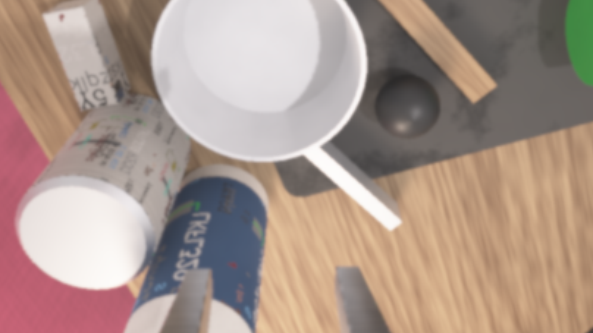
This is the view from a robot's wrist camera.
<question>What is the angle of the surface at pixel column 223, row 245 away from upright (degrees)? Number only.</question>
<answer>0</answer>
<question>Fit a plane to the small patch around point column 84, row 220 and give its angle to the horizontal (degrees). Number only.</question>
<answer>0</answer>
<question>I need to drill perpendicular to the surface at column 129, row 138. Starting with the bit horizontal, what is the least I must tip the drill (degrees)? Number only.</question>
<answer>0</answer>
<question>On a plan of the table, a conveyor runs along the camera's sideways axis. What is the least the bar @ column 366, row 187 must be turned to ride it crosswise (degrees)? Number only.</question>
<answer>47</answer>
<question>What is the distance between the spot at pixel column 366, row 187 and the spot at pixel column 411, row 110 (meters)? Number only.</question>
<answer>0.073</answer>
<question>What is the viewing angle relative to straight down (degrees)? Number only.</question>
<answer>31</answer>
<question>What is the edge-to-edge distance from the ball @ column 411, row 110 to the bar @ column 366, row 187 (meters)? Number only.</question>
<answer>0.038</answer>
